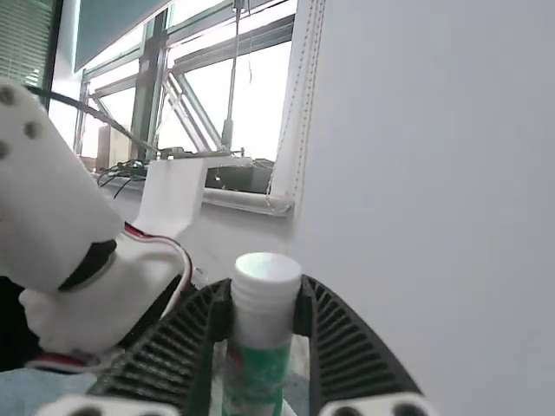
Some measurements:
The segment joining the glue stick at (261, 328) and the point at (525, 100) has a length of 40.6 centimetres.
Straight-line distance, the point at (418, 88) to the point at (244, 118): 50.8 centimetres.
Between the point at (418, 88) and the glue stick at (261, 328), the one closer to the camera is the glue stick at (261, 328).
The estimated depth of the point at (244, 118) from the camera is 90.9 centimetres.
From where the picture was taken, the point at (493, 257) is about 41.9 centimetres away.
The 3D distance between the point at (172, 331) and the point at (493, 257) comes to 41.1 centimetres.
In camera coordinates, the point at (172, 331) has a depth of 9.4 centimetres.
The distance between the lens and the point at (525, 100) is 39.9 centimetres.
